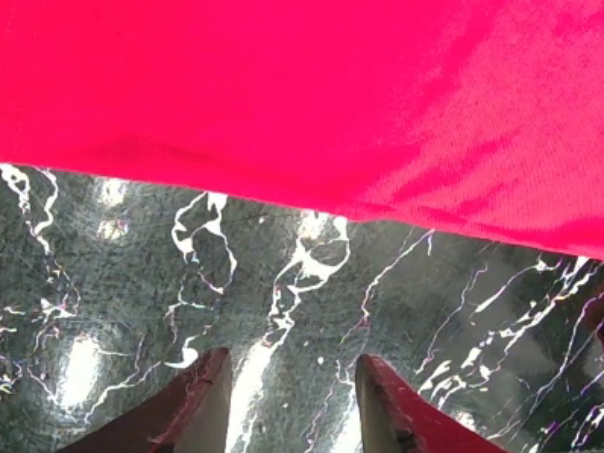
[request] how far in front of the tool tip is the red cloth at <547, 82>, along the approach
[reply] Roughly 0.122 meters.
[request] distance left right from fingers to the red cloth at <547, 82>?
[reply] Right: 0.094 meters.
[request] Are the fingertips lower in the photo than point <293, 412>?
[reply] No.
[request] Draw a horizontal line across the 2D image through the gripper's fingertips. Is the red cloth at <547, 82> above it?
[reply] Yes.
